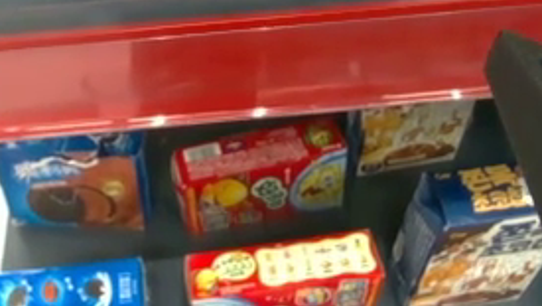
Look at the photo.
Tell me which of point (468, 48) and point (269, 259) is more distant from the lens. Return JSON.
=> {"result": "point (269, 259)"}
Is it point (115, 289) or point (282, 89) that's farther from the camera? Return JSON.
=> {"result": "point (115, 289)"}
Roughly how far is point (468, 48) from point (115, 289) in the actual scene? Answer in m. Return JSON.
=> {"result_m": 0.330}
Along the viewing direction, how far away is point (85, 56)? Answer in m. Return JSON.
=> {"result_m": 0.208}
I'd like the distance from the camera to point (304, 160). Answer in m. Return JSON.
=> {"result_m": 0.557}
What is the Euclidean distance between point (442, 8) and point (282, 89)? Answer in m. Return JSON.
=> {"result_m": 0.059}
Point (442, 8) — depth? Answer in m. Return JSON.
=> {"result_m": 0.220}
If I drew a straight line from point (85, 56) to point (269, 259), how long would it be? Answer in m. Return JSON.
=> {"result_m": 0.313}
